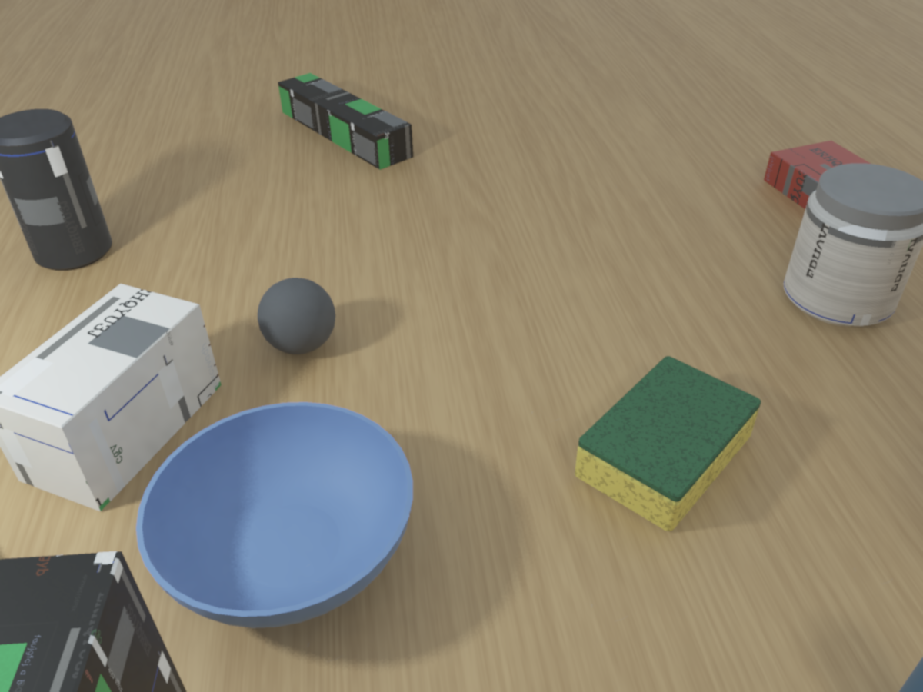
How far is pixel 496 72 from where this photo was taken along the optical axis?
3.411 ft

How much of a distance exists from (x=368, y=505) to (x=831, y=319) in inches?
15.14

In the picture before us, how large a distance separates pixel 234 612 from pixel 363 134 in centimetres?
56.5

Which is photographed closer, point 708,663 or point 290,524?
point 708,663

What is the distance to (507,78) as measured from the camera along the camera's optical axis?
3.361 ft

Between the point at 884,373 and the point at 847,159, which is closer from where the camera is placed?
the point at 884,373

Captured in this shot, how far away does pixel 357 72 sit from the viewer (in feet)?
3.428

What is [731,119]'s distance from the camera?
3.008 feet

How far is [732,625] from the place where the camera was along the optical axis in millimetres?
419

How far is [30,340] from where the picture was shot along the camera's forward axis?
0.613 m

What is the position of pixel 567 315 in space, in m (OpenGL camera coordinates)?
(0.084, 0.024, -0.630)

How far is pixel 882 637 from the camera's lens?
41.2 centimetres

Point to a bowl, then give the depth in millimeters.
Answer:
[275, 514], 474 millimeters

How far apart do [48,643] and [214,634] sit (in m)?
0.225

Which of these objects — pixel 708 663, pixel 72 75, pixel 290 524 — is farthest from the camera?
pixel 72 75

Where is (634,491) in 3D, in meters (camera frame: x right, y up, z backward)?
(0.102, -0.086, -0.466)

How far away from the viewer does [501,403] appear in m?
0.552

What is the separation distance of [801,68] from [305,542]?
92.3 centimetres
